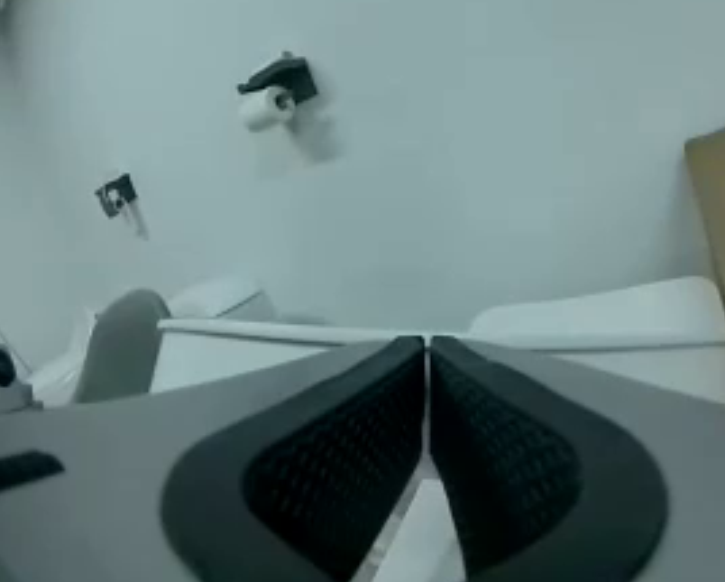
Query: The spot at pixel (266,77) vs the spot at pixel (290,263), which is nearer the lens? Tell me briefly.
Result: Should be the spot at pixel (266,77).
Query: Distance of the spot at pixel (490,304) from the lens? Use m. Tell me briefly.
Result: Estimated at 0.96 meters.
Query: For this image, determine the depth of the spot at pixel (63,90). Use m. Tell me briefly.
Result: Roughly 1.66 meters from the viewpoint.
Query: Length of the straight line joining the spot at pixel (120,201) and the spot at pixel (160,142)? Use m. Tell me briefly.
Result: Best guess: 0.44 meters.
Query: Straight-line distance, the spot at pixel (374,228) to the spot at pixel (266,77)? Use m. Tell me briefly.
Result: About 0.45 meters apart.
